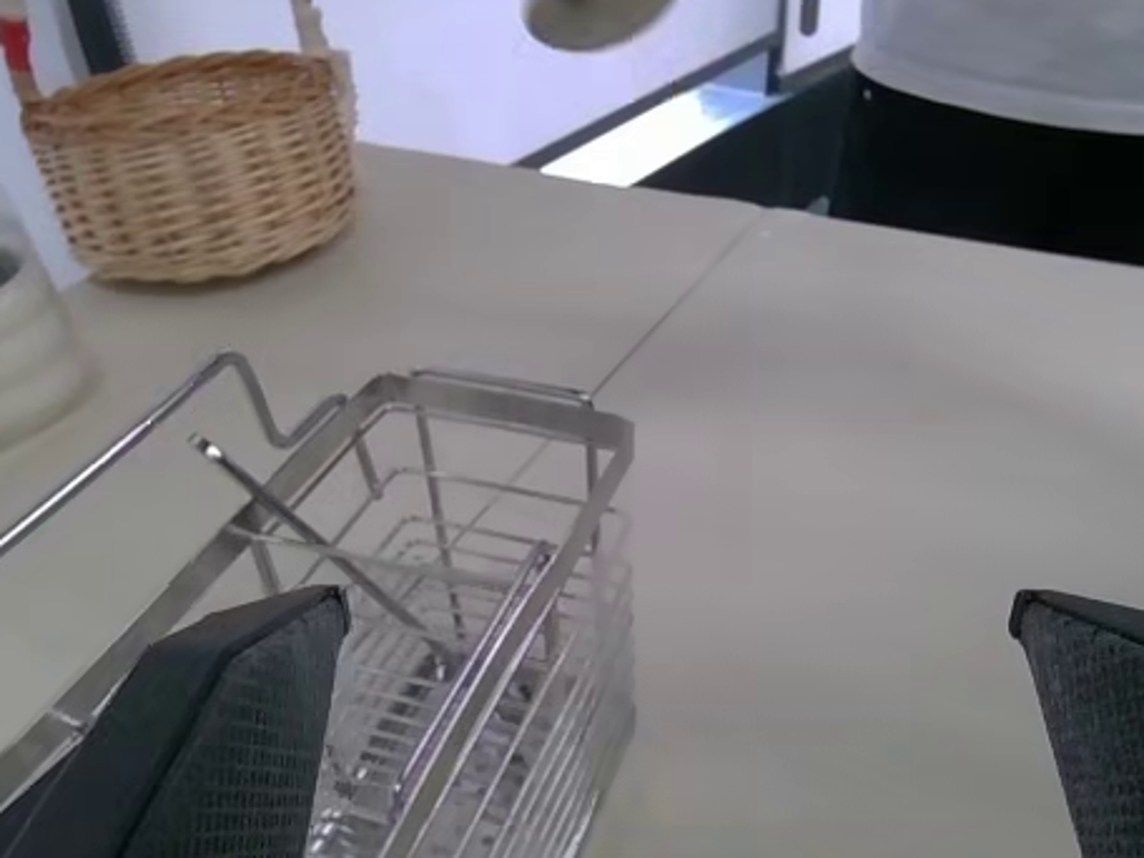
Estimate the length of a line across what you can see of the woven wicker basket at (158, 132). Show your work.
Physical size ≈ 20.2 cm
Edge pixels: (36, 160), (352, 89)
Size in the image = √((352 - 36)² + (160 - 89)²) = 324 px
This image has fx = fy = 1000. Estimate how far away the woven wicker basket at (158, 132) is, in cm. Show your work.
Depth = focal length · physical size / size in the image = 1000 · 20.2 / 324 = 62.3 cm
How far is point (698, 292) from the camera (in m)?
0.606
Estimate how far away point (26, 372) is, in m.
0.505
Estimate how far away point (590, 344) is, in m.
0.559
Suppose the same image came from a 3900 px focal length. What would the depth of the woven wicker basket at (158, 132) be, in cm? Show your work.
Depth = focal length · physical size / size in the image = 3900 · 20.2 / 324 = 243.1 cm
